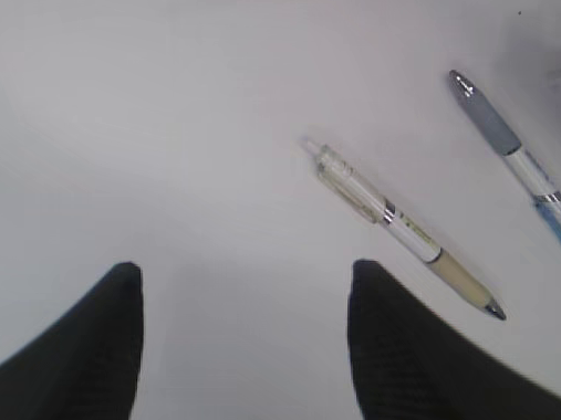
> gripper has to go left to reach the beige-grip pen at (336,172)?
No
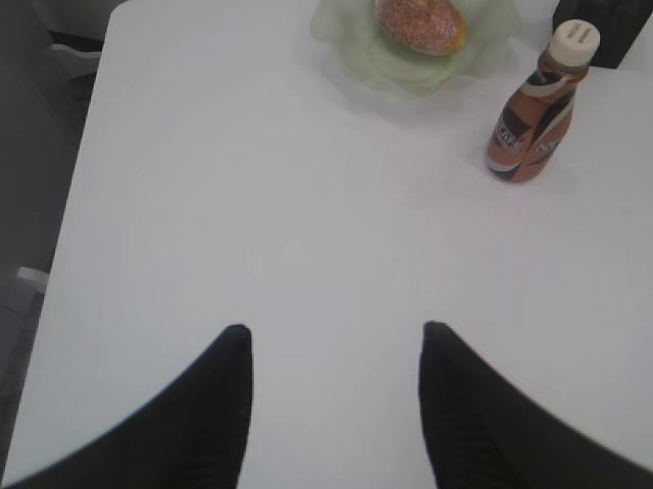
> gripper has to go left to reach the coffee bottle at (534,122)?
No
